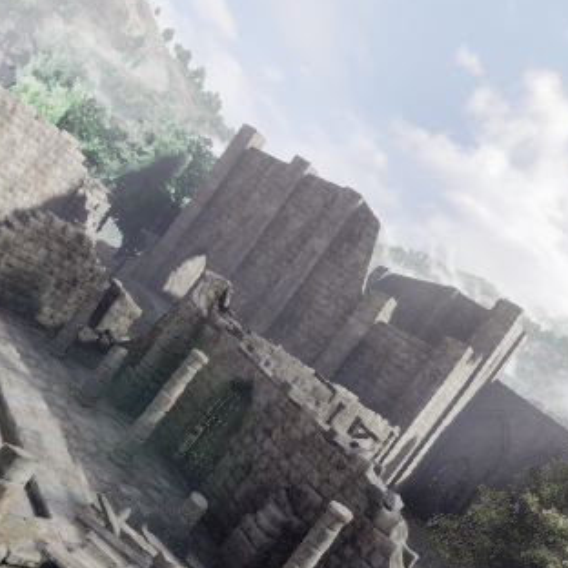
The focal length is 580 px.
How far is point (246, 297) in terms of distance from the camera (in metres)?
35.0

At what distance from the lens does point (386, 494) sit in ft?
46.4

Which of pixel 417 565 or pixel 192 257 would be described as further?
pixel 192 257

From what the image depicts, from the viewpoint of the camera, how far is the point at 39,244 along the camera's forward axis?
23.5m

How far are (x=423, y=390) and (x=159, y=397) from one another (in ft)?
50.7

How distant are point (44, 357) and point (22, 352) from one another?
36.7 inches

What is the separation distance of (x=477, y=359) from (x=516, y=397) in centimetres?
608

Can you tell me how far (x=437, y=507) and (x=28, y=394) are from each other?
2772cm

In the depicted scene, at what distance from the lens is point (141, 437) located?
55.4ft

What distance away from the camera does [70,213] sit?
33006mm

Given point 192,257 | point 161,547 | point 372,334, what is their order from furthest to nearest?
point 192,257 → point 372,334 → point 161,547

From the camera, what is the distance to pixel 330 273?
33118 mm

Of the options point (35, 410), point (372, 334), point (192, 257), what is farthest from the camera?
point (192, 257)

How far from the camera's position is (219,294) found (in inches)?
905

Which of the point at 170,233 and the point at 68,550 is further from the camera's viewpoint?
the point at 170,233

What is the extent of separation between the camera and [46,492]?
1284 cm

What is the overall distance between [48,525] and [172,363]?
10.0 metres

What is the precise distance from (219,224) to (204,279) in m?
15.9

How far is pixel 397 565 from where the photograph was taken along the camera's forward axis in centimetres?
1348

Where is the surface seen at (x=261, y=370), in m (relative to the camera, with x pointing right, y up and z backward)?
(-0.69, -2.89, -18.88)

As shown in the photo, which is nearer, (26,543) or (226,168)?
(26,543)

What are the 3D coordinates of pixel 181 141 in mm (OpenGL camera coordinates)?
(-8148, 11338, -49634)

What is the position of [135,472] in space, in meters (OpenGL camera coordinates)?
(-4.34, -5.64, -17.17)
